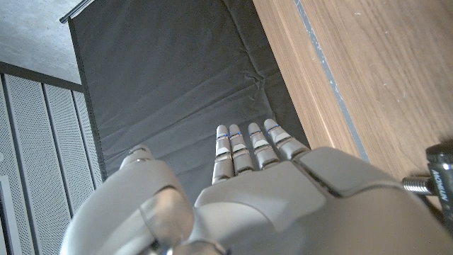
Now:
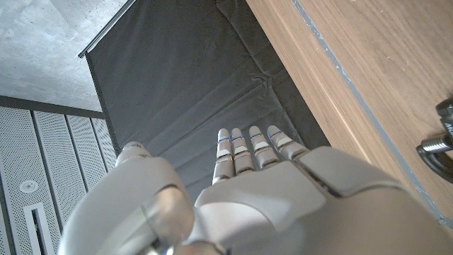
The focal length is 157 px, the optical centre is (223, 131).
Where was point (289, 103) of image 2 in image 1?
[279, 109]
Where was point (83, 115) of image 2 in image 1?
[64, 87]
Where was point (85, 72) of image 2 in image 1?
[67, 40]
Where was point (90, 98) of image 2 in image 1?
[73, 69]
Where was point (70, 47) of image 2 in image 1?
[51, 9]
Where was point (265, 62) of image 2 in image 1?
[261, 62]
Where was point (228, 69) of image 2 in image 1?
[222, 63]
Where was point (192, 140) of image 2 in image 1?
[176, 132]
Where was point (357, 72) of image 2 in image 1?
[350, 92]
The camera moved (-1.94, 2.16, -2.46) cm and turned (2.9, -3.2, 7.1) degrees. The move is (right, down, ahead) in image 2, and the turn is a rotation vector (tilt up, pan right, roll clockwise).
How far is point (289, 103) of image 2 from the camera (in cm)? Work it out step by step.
Match in image 1: (279, 109)
Lens distortion: small
Corrected for the turn = (279, 109) rotated by (-2.9, 3.2, -7.1) degrees = (286, 109)
Shift in y = 109 - 103 = 6 px, too small to triangulate
Depth ~ 55.8 cm
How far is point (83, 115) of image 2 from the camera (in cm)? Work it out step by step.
Match in image 1: (64, 87)
Lens distortion: small
Corrected for the turn = (64, 87) rotated by (-2.9, 3.2, -7.1) degrees = (79, 116)
Shift in x = 79 - 83 = -4 px, too small to triangulate
Depth ~ 142.7 cm
